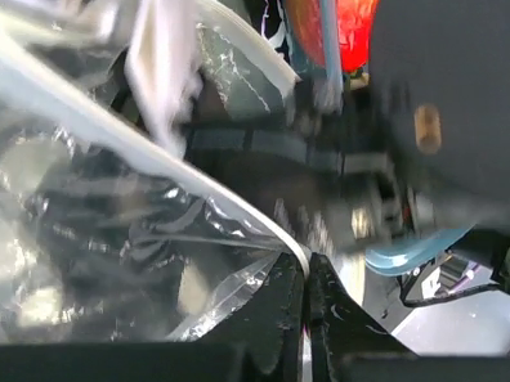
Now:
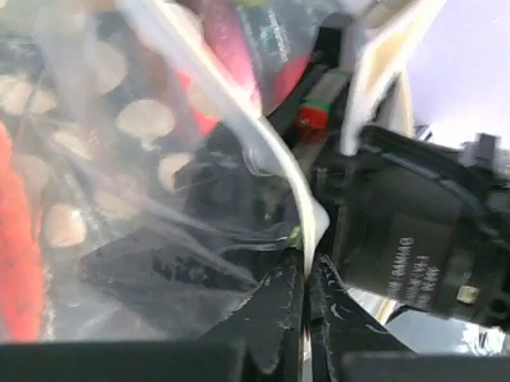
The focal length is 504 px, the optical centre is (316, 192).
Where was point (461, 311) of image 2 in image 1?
moved
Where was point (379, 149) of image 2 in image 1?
moved
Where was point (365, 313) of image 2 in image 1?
on the gripper
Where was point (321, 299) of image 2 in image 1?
on the gripper
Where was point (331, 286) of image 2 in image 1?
on the gripper
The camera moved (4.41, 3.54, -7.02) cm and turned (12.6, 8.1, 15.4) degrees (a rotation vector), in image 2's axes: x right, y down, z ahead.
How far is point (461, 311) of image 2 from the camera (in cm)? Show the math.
Same point in image 1: it moved, so can't triangulate
Depth by eye ≈ 15.9 cm
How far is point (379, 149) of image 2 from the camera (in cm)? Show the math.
Same point in image 1: it moved, so can't triangulate
Depth by eye ≈ 15.0 cm
